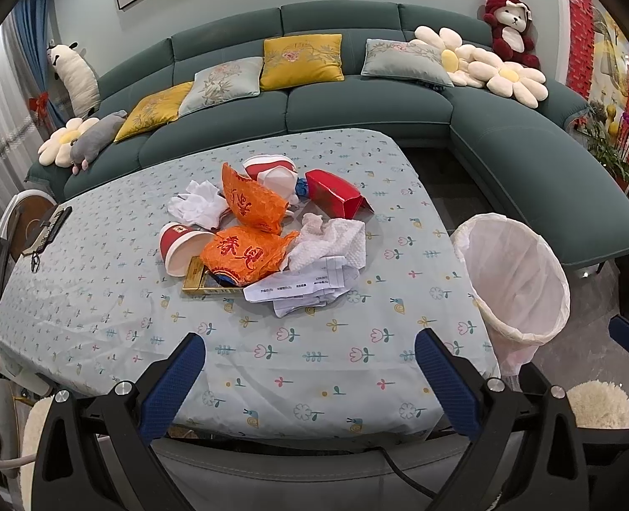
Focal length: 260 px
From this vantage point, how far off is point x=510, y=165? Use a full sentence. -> The camera is separated from point x=510, y=165 by 22.4 inches.
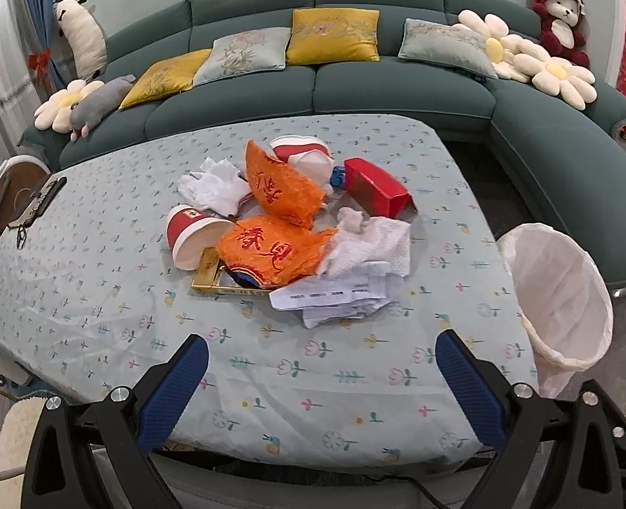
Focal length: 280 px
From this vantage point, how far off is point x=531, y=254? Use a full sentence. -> The camera is separated from point x=531, y=254 by 15.3 inches.
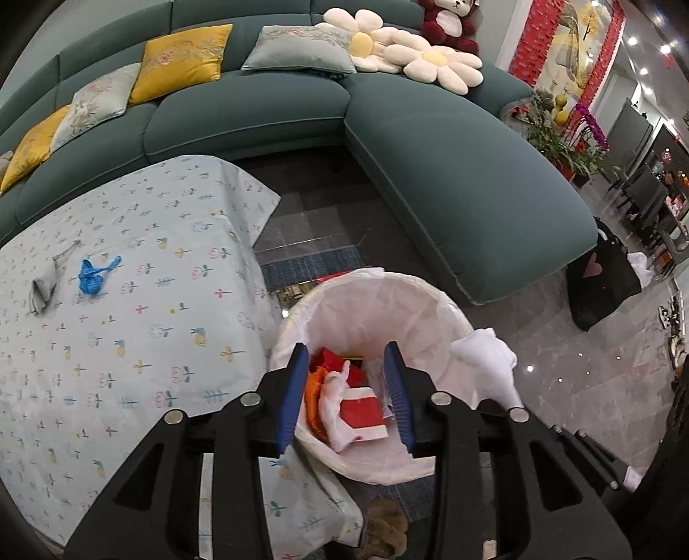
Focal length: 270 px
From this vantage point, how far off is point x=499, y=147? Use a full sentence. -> The camera is separated from point x=499, y=147 by 24.7 inches.
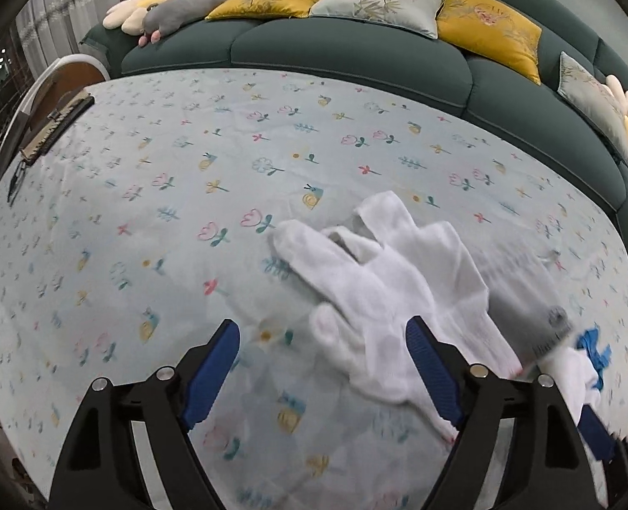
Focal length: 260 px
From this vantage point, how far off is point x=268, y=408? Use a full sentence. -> The camera is separated from point x=268, y=408 by 4.4 inches.
